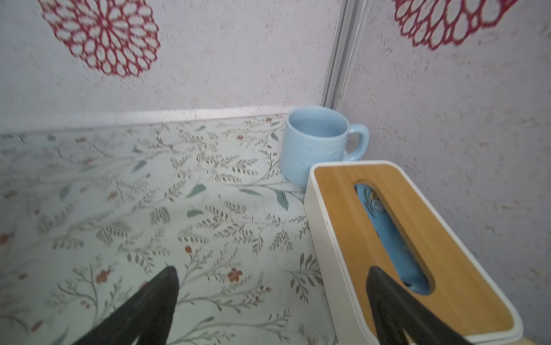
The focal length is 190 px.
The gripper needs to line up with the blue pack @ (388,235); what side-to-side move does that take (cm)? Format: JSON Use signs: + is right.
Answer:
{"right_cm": 12.8}
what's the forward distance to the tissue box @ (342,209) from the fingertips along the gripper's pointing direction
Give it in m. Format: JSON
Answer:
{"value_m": 0.106}
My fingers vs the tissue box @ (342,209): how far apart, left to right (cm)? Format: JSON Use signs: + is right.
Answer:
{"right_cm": 7.4}
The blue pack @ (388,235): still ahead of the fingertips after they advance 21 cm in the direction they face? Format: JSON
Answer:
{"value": false}
